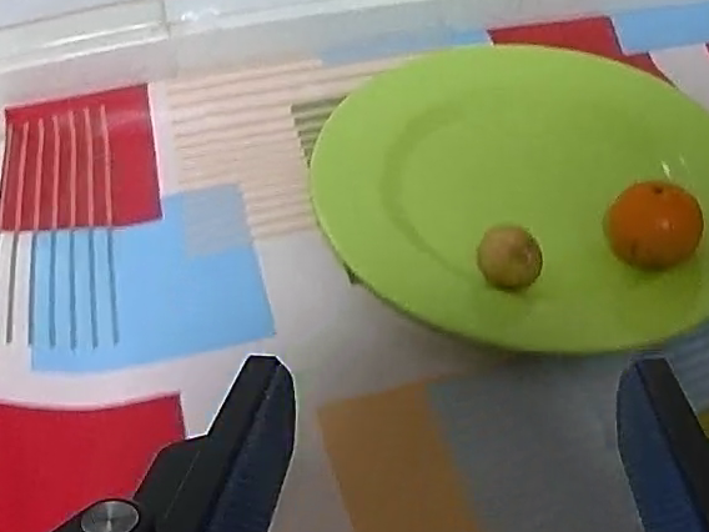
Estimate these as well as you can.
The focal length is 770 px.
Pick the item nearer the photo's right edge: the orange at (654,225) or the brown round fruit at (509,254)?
the orange

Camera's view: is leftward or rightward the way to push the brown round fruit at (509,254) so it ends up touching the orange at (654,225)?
rightward

